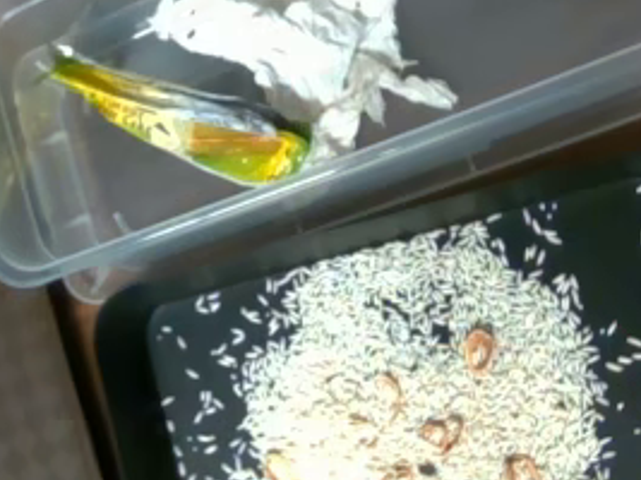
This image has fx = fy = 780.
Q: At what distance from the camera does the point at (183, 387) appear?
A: approximately 0.378m
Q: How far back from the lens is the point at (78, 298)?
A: approximately 0.389m
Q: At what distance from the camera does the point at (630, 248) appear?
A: approximately 0.350m
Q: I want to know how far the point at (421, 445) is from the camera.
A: approximately 0.357m
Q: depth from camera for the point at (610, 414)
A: approximately 0.346m
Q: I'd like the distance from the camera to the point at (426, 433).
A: approximately 0.357m
